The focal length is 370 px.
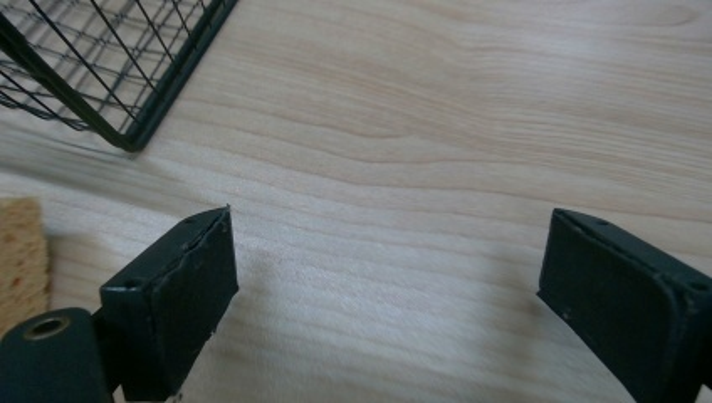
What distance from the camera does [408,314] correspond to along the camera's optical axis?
0.336ft

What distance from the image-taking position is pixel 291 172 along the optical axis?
12.1 cm

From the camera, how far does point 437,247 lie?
0.11 meters

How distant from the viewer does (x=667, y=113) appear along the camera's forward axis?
0.13 meters

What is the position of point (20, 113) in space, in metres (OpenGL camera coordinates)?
(-0.121, 0.032, -0.131)

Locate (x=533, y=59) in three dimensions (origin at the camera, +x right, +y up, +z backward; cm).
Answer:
(6.9, 5.5, -14.1)

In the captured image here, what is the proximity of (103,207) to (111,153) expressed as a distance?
20 mm

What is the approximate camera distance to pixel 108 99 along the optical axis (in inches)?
5.20

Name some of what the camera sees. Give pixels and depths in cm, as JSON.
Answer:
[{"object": "sponge", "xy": [19, 256], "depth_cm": 9.7}]

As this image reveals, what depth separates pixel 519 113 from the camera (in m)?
0.13

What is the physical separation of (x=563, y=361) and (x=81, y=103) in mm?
148

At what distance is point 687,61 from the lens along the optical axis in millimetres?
141

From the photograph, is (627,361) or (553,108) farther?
(553,108)

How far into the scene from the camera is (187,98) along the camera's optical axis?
0.13 m

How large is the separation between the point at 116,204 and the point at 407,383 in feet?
0.34

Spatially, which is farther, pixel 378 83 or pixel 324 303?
pixel 378 83

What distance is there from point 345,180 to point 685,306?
0.286ft

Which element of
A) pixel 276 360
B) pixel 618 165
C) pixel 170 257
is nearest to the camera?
pixel 170 257
